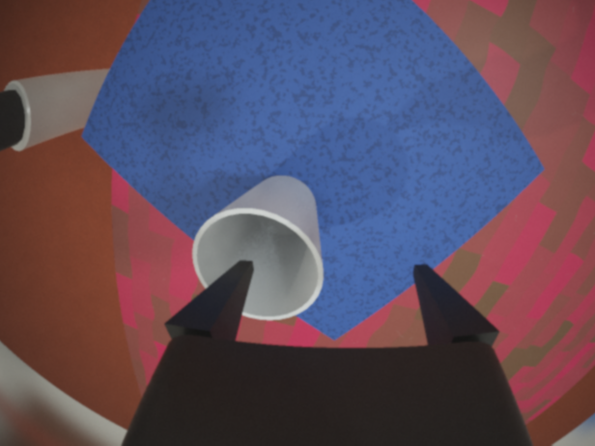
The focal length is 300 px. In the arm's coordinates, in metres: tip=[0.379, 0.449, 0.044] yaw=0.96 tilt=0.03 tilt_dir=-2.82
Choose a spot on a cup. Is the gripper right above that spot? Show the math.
Cup: pixel (268, 246)
Spot straight below the gripper: (338, 181)
Offset right in the picture: about -0.058 m
Offset up in the picture: about -0.052 m
Picture right, in the arm's axes = (cos(yaw), sin(yaw)) = (cos(0.96), sin(0.96)) = (0.574, 0.819)
Picture up, in the arm's axes = (-sin(yaw), cos(yaw)) = (-0.819, 0.574)
Move = offset right * picture right + offset up * picture up = -0.058 * (0.574, 0.819) + (-0.052) * (-0.819, 0.574) = (0.009, -0.077) m
Target = tip + move = (0.379, 0.449) + (0.009, -0.077) = (0.388, 0.372) m
Length of the move = sqrt(0.009^2 + (-0.077)^2) = 0.078 m
Lined up (within 0.02 m)? 0.078 >= 0.02, so no
